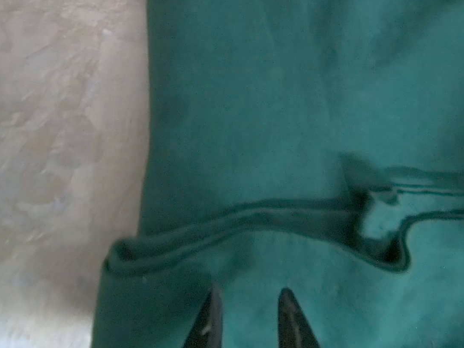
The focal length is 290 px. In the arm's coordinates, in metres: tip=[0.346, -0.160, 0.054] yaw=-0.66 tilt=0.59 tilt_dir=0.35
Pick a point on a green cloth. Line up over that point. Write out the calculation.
Green cloth: at (341, 7)
Spot straight below the gripper: (230, 276)
Error right in the picture ≈ 0.051 m
Error up in the picture ≈ 0.107 m
Picture right, in the arm's axes = (cos(yaw), sin(yaw)) = (cos(-0.66), sin(-0.66)) = (0.790, -0.613)
Picture up, in the arm's axes = (-sin(yaw), cos(yaw)) = (0.613, 0.790)
Move = error right * picture right + error up * picture up = 0.051 * (0.790, -0.613) + 0.107 * (0.613, 0.790) = (0.106, 0.053) m
Goal = tip + move = (0.346, -0.160) + (0.106, 0.053) = (0.452, -0.107) m
Distance to move = sqrt(0.106^2 + 0.053^2) = 0.119 m
Lined up before the move (within 0.02 m)? 0.119 >= 0.02, so no
